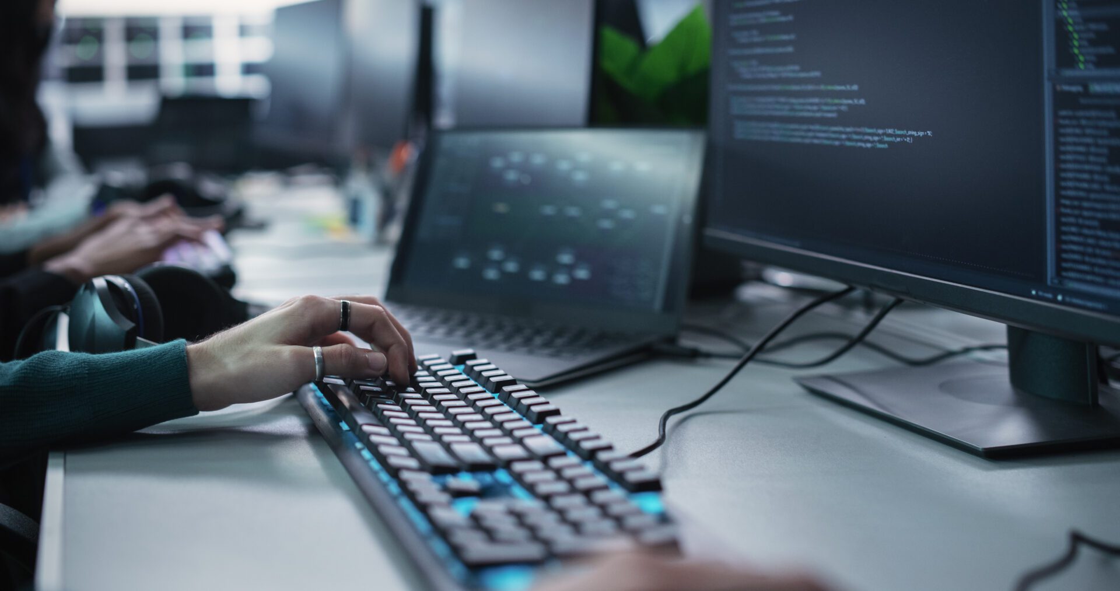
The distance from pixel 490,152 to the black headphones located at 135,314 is 0.4 m.
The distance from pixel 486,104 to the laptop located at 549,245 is 0.5 m.
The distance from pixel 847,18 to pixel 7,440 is 0.7 m.
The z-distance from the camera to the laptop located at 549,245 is 1.3 m.
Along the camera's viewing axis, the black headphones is 1.1 m out.
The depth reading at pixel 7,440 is 1.0 m.
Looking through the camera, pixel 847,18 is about 1.1 m away.
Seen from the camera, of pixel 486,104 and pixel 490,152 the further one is pixel 486,104.
